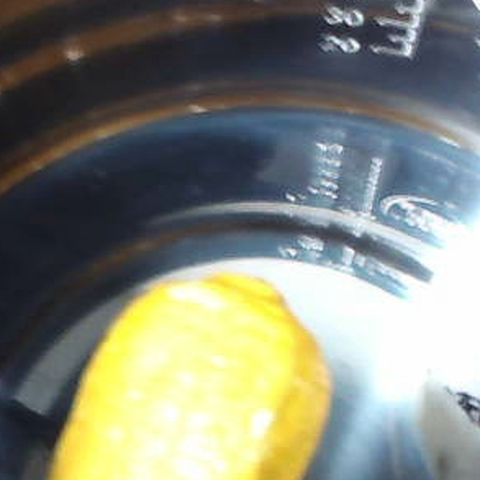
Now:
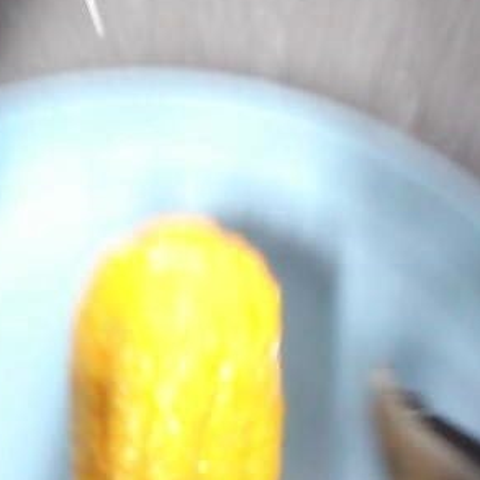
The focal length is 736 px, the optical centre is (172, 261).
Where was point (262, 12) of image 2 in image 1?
out of view
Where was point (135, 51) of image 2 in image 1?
out of view
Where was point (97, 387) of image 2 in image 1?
moved
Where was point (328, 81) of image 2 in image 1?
out of view
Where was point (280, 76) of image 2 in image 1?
out of view
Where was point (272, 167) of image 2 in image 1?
out of view
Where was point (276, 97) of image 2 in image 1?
out of view
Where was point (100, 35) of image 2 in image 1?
out of view
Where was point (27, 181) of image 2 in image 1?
out of view
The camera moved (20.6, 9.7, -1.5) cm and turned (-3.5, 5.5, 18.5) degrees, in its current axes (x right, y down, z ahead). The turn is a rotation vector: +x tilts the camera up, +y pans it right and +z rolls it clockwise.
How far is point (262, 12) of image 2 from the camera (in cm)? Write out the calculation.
Match in image 1: out of view, so can't triangulate
Depth by eye ≈ 18.2 cm
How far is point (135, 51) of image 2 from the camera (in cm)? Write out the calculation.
Match in image 1: out of view, so can't triangulate
Depth by eye ≈ 18.4 cm
